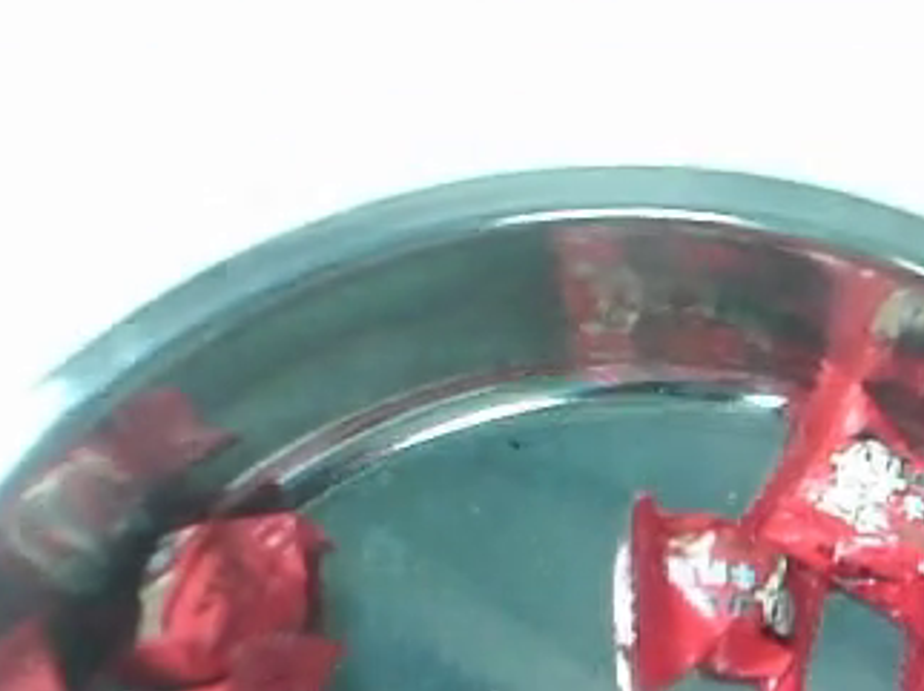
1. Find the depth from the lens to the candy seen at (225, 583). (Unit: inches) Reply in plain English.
From where the picture was taken, the candy seen at (225, 583) is about 8.0 inches away.
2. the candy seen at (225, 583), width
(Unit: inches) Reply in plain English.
To fit around the candy seen at (225, 583), the fingers should spread 0.9 inches.
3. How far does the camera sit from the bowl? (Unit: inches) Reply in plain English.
From the lens, the bowl is about 8.7 inches away.
